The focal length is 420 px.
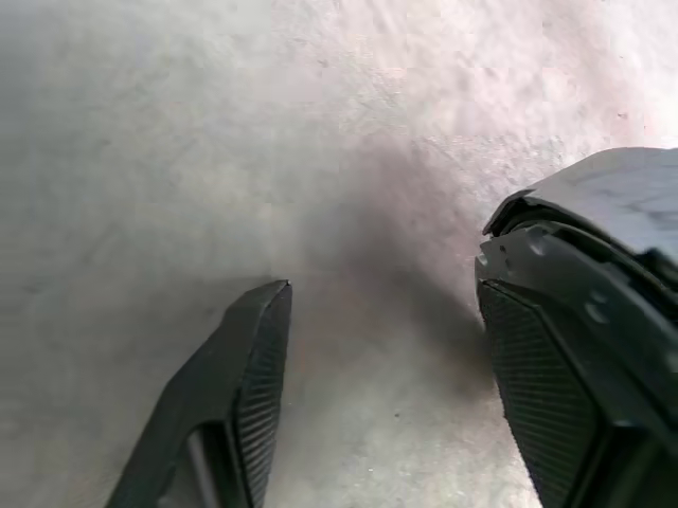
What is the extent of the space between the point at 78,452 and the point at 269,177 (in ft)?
0.241

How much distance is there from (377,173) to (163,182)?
64mm

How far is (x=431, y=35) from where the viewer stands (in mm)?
165

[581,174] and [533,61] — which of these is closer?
[581,174]

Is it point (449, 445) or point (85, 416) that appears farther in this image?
point (449, 445)

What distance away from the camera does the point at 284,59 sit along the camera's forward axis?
123 mm

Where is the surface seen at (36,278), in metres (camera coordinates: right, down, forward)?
(-0.059, 0.004, 0.079)

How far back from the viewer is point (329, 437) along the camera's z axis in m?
0.096

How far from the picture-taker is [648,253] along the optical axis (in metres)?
0.070

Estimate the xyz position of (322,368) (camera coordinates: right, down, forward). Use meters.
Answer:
(-0.004, 0.027, 0.100)

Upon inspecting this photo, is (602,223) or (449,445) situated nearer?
(602,223)

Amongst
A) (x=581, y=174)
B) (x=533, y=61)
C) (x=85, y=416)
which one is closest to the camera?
(x=85, y=416)

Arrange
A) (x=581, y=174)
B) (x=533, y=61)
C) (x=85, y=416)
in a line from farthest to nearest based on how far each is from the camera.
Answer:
1. (x=533, y=61)
2. (x=581, y=174)
3. (x=85, y=416)

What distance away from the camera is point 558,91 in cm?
20.9

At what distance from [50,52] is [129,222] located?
4.4 cm

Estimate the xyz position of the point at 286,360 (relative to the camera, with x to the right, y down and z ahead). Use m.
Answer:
(-0.012, 0.024, 0.096)

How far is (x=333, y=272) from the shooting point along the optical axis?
11.0 cm

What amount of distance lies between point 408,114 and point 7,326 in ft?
0.422

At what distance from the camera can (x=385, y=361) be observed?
0.110 m

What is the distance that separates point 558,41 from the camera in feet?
0.723

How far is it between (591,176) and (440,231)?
49 mm

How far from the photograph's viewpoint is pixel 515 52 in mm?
196

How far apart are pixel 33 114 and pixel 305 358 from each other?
81 millimetres
